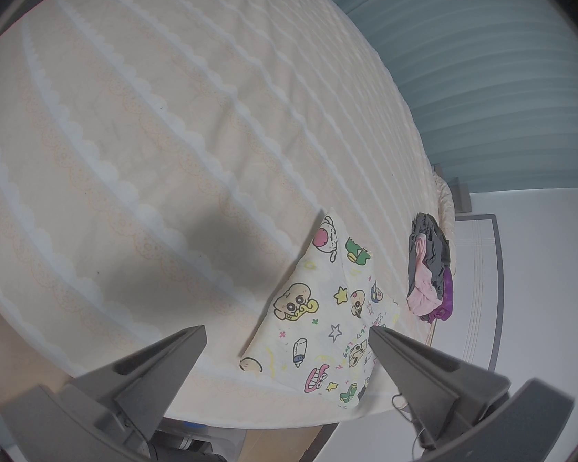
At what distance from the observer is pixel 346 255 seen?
0.740ft

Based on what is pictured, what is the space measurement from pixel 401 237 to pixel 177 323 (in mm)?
530

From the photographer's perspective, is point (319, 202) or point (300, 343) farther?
point (319, 202)

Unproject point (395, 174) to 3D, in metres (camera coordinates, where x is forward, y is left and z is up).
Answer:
(0.469, -0.312, 0.170)

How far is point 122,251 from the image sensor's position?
0.11m

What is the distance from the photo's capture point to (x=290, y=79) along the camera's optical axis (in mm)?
234

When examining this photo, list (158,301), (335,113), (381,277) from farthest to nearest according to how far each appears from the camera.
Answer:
(381,277) → (335,113) → (158,301)

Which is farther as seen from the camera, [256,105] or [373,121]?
[373,121]

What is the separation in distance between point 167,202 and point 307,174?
173 millimetres

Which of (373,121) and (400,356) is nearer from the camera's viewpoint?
(400,356)

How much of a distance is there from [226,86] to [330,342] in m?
0.33

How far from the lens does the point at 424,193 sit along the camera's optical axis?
70.9cm

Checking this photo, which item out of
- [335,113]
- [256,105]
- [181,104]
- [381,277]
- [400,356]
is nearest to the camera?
[400,356]

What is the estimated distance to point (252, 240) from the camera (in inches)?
7.11

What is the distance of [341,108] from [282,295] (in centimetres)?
36.3

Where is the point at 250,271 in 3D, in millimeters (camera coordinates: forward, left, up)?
(176, 39, -41)

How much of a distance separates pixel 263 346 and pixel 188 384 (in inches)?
3.36

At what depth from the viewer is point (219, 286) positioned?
154 mm

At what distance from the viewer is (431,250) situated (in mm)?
524

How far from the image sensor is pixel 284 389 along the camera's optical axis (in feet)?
0.60

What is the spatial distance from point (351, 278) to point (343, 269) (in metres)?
0.02

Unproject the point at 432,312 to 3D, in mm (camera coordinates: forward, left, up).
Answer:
(544, -567, -310)

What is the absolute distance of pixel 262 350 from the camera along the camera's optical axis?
0.15 metres
